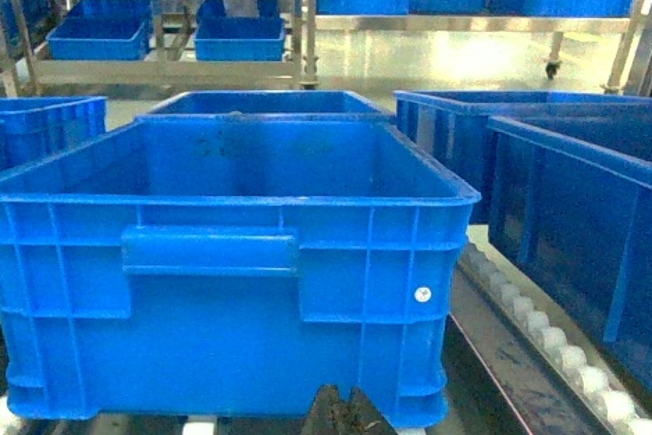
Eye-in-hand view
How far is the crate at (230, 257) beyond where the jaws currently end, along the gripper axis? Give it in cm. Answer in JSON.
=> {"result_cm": 20.9}
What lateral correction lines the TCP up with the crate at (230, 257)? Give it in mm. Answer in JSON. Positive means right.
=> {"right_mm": -42}
